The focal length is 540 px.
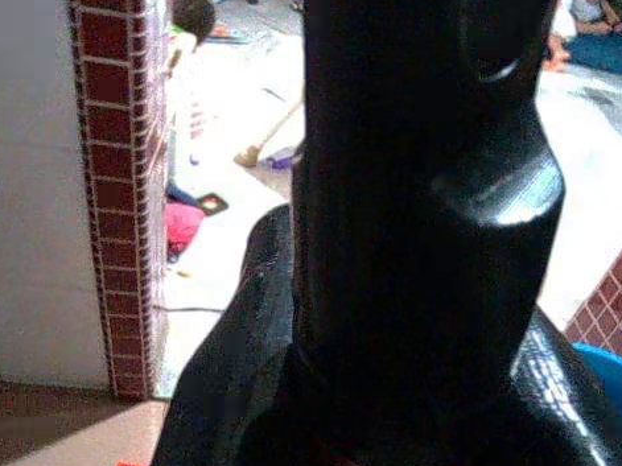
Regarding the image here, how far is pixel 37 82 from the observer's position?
22.51 inches

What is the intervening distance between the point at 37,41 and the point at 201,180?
2.994 ft

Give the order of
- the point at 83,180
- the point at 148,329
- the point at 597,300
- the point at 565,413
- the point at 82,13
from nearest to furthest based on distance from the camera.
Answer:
the point at 565,413, the point at 82,13, the point at 83,180, the point at 148,329, the point at 597,300

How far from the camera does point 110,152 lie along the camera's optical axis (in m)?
0.621

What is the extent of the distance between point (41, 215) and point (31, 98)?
0.170 meters

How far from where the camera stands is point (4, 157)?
636mm

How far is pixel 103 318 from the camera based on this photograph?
826 mm

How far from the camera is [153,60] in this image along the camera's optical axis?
1.975ft

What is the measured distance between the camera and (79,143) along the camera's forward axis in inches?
24.31

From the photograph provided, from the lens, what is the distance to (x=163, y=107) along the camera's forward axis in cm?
72.0

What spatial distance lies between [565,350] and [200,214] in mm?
1269

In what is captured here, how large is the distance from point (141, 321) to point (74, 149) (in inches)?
12.03

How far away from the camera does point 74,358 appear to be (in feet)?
2.934

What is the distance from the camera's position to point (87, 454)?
0.870m

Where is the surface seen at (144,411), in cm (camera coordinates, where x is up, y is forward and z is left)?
(-30.5, 93.8, 28.5)

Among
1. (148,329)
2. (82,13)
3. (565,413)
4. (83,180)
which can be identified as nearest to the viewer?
(565,413)

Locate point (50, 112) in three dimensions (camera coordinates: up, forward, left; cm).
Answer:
(13.1, 59.5, 28.3)

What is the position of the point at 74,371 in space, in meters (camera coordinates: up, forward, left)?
(-0.232, 0.919, 0.395)

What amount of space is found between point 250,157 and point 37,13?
1008 mm

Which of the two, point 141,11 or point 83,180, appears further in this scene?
point 83,180

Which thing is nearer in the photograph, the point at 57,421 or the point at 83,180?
the point at 83,180

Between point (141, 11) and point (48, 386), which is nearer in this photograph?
point (141, 11)

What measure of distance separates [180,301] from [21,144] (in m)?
0.561
